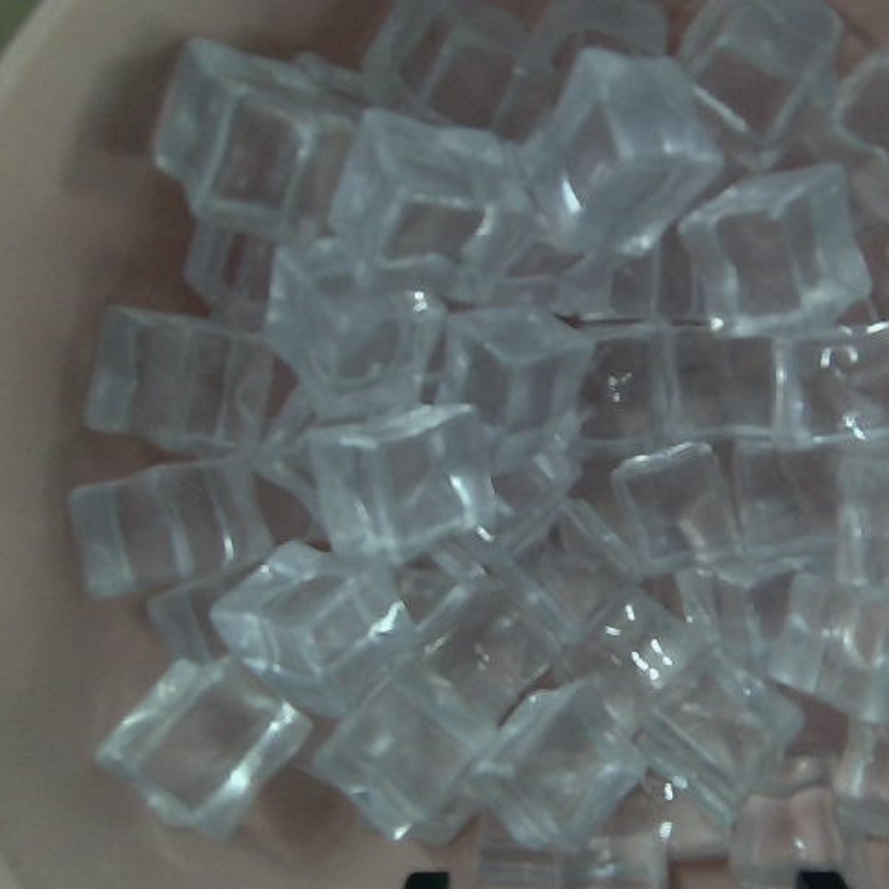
Guess how far the ice at pixel column 210, row 736 is from the lens. Measure in centimeters.
Answer:
It's about 13.9 cm away.
Would a 1 cm slot accommodate the ice at pixel column 210, row 736 widthwise? (Y/N)
Answer:
N
